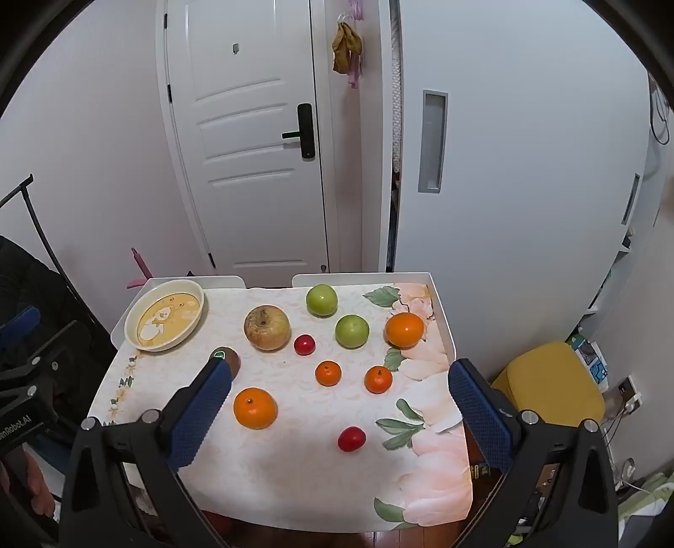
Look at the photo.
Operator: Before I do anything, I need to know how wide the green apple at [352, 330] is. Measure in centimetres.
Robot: 5.2cm
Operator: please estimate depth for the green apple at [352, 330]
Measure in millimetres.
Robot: 378mm
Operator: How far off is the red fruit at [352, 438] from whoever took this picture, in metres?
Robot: 0.266m
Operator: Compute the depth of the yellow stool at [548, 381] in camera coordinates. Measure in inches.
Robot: 23.2in
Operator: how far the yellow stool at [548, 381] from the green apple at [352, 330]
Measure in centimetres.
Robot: 74.2cm
